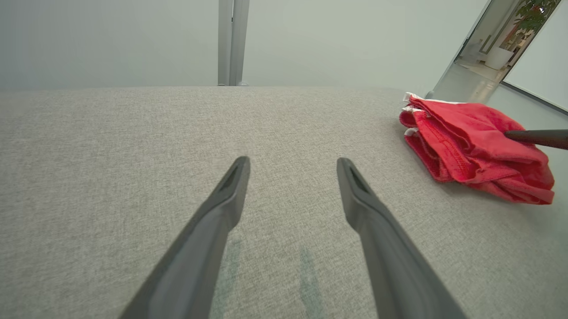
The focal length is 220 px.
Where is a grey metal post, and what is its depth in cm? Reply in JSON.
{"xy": [233, 42], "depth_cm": 57.2}
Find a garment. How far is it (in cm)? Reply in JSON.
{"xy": [470, 146], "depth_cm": 22.3}
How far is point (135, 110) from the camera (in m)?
0.229
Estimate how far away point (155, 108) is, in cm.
24.0
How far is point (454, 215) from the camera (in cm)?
20.5
